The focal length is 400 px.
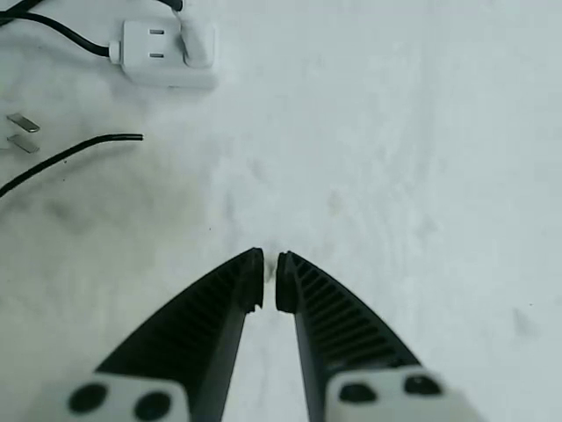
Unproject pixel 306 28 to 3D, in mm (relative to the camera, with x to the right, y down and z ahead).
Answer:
(17, -97, 219)

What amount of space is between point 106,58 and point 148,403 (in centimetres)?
19.5

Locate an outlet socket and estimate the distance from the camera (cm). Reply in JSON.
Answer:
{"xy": [150, 48], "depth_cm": 19.7}

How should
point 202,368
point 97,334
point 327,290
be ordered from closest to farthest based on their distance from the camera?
point 202,368 → point 327,290 → point 97,334

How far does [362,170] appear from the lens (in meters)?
0.216

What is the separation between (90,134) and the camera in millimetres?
212

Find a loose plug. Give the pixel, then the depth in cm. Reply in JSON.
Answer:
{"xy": [25, 126], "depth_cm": 20.6}

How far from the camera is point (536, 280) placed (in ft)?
0.707

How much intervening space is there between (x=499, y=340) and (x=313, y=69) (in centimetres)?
17.6

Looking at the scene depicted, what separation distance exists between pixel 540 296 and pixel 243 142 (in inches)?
7.08

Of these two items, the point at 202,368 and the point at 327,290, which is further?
the point at 327,290

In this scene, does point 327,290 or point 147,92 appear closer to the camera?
point 327,290

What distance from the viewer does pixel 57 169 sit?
0.211 metres

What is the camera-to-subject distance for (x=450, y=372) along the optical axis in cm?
21.1

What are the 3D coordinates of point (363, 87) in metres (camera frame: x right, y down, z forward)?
(0.048, -0.064, 0.218)

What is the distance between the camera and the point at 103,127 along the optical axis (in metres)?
0.213

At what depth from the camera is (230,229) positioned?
8.33 inches

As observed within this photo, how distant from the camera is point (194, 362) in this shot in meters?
0.084

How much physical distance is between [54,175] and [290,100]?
0.430ft
